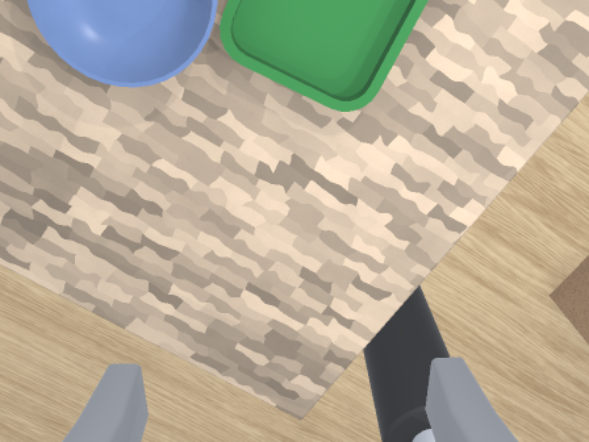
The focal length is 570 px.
Work out how far the spot at pixel 104,13 is from the camera's viewpoint. Use mm. Number only.
=> 382
Work out how far the bowl seen at 124,25 is from the camera's viewpoint. Use mm. Number only.
=> 386
Work out how far the spot at pixel 363,429 is from the camera's viewpoint. Use mm. Number only.
=> 1675
Work out how far the spot at pixel 531,66 is from the camera's viewpoint. Use mm. Number only.
=> 405
Work out how far the spot at pixel 37,36 is from the camera's viewpoint. Use mm. Number only.
=> 391
Work out how far the spot at pixel 168,372 is from the camera's viewpoint. Use mm. Number only.
=> 1581
How far is the bowl seen at 124,25 from the spot at pixel 296,313, in mm? Number only.
=> 261
